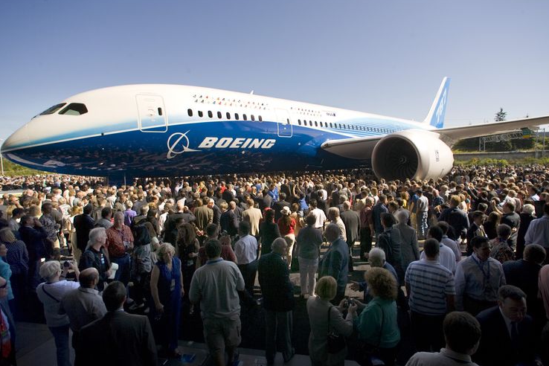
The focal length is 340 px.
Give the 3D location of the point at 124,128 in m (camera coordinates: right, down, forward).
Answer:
(-4.44, -1.62, 10.08)

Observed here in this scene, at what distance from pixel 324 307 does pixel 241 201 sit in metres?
5.94

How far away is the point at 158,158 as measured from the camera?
1114cm

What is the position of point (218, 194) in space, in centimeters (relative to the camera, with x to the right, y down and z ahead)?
(-155, 32, 935)

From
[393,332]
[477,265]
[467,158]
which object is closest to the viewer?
[393,332]

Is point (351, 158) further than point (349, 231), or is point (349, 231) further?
point (351, 158)

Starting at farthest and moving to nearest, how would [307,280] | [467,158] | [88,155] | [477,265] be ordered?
[467,158] > [88,155] > [307,280] > [477,265]

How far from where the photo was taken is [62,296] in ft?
10.2

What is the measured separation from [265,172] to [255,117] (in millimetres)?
4618

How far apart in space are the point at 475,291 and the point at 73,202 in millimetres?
8705

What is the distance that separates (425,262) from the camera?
125 inches

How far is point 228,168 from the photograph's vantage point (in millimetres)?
13668

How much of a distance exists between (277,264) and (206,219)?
11.0 feet

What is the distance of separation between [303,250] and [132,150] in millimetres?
7527

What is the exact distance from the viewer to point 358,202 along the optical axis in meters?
7.34

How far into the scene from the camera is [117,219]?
489 centimetres

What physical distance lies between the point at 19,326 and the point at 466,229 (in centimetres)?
685

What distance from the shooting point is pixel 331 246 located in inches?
159

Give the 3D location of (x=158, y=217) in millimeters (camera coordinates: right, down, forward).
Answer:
(-2289, 684, 6713)

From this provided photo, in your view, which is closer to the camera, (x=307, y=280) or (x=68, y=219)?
(x=307, y=280)

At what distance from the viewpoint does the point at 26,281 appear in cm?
465

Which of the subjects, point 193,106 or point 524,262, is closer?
point 524,262

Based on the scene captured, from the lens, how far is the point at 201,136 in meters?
11.5
